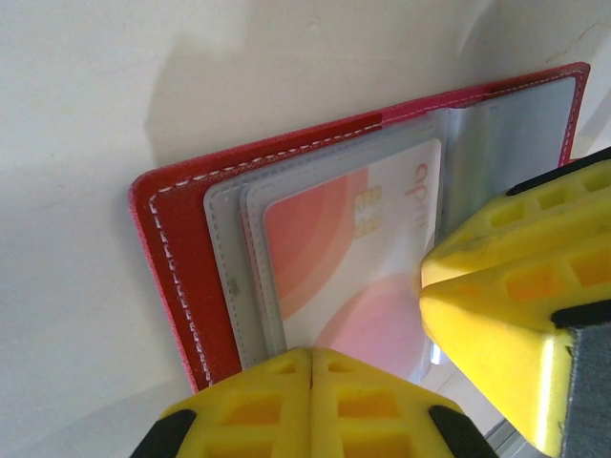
From the camera, how far is point 249,391?
Approximately 0.071 m
Distance from point 249,391 to point 193,424?
Approximately 0.013 m
Which is more close to camera, point 167,74 or point 561,183?
Point 167,74
What is the distance between the camera and point 193,424?
Approximately 0.061 m
Estimate how far from the lens point 161,410 is.
Approximately 0.085 m
From point 561,183, how far is point 167,74?
Approximately 0.103 m
Depth estimate for point 200,232, please.
Approximately 0.070 m
